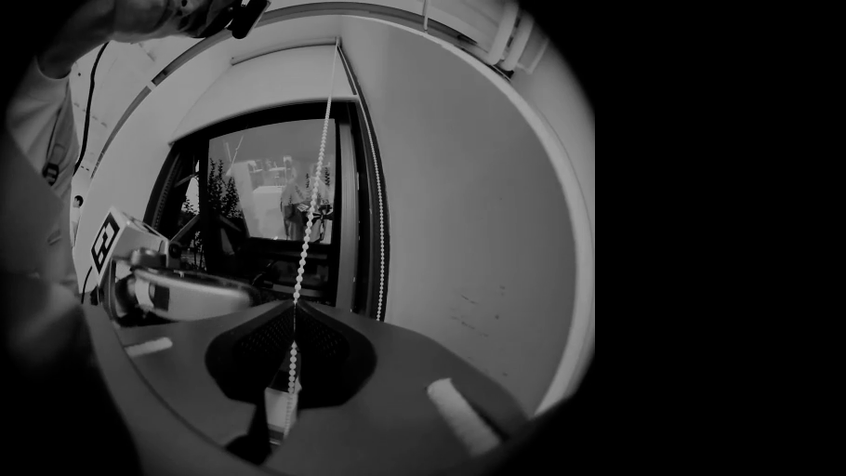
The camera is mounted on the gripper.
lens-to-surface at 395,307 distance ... 6.6in
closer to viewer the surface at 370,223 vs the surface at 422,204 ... the surface at 422,204
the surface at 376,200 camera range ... 9.1in
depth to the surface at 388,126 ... 7.6in
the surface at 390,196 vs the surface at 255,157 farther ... the surface at 255,157
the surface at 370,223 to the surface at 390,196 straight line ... 2.4in
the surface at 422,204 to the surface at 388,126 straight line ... 7.0in
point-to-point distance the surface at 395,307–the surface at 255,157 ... 26.6in
